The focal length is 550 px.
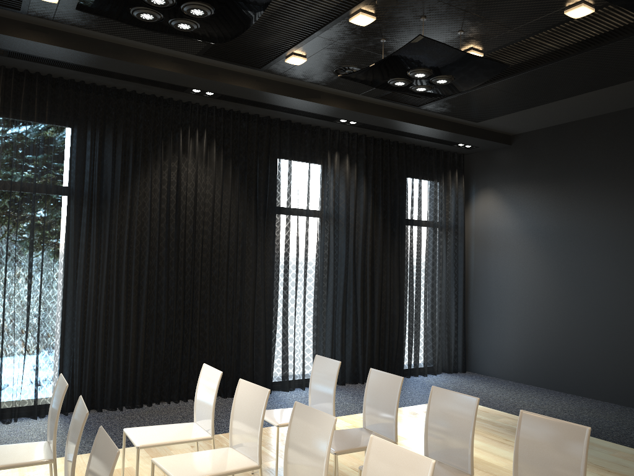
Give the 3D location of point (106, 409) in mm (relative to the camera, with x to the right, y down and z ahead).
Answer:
(-2219, 1813, 5795)

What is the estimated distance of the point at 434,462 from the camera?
79.5 inches

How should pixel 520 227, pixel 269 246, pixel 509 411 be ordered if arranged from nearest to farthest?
pixel 509 411
pixel 269 246
pixel 520 227

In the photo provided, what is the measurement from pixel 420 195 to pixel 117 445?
5.38 metres

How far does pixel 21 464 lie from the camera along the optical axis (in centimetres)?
300

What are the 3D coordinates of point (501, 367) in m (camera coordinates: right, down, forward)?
(2.78, 1.94, 8.25)

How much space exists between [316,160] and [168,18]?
12.1 feet

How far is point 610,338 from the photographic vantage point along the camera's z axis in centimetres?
689

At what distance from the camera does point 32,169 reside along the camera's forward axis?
5.46 m

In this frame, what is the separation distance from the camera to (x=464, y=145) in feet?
27.8

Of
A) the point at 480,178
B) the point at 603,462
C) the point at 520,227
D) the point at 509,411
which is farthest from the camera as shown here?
the point at 480,178

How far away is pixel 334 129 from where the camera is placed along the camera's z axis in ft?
24.6

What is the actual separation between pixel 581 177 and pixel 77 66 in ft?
20.6

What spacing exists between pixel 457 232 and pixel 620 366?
292 centimetres

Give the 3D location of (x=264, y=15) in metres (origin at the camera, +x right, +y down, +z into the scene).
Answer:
(-0.45, -1.88, 4.65)

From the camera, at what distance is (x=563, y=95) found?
6.44m

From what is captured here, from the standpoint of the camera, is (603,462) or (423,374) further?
(423,374)

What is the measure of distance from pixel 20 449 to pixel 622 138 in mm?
7123

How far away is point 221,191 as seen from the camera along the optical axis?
21.5ft

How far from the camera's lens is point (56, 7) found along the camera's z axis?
4.54m

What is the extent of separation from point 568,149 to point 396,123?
2428mm

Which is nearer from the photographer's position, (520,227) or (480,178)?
(520,227)

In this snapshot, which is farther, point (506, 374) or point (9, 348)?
point (506, 374)
